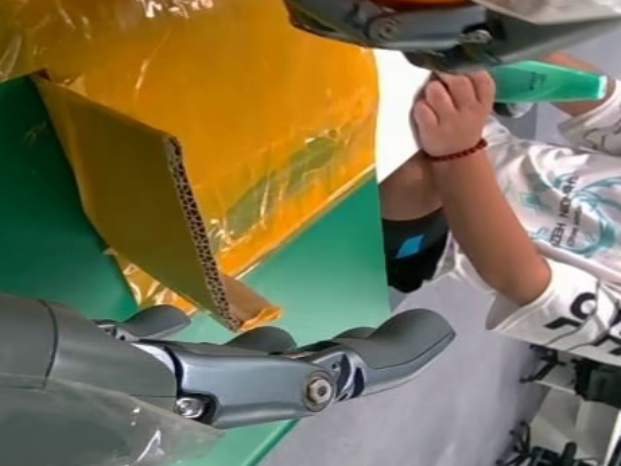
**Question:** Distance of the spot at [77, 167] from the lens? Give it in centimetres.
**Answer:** 29.3cm

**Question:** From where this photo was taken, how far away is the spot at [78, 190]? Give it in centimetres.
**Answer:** 30.8cm

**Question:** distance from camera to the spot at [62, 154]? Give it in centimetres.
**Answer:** 30.1cm

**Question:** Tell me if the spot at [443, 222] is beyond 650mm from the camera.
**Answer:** yes

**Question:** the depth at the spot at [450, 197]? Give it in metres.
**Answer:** 0.743m

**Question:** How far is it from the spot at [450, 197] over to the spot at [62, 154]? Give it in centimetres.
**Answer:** 53.8cm

